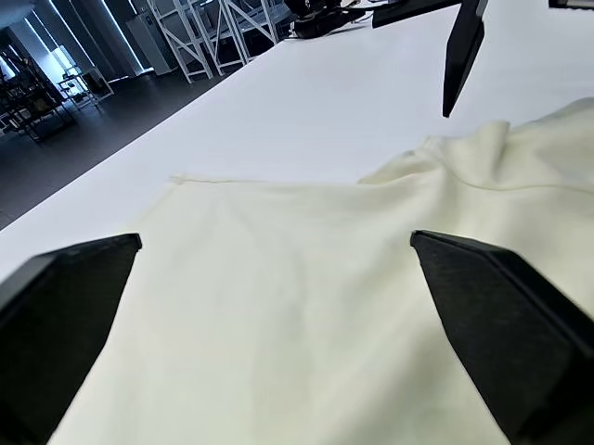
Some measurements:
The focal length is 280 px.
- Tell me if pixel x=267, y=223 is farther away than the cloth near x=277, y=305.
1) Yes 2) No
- 1
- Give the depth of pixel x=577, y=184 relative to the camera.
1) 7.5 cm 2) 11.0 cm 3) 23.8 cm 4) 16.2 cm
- 4
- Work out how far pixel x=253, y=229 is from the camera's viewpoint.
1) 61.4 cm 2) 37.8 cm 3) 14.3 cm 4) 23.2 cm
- 4
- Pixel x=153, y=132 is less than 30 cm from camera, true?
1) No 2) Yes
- 1
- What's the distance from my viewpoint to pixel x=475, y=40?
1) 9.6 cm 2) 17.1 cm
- 2
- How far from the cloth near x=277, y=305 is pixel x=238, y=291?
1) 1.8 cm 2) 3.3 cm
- 2
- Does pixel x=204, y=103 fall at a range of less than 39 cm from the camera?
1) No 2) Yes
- 1
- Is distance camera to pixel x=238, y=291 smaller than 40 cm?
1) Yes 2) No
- 1
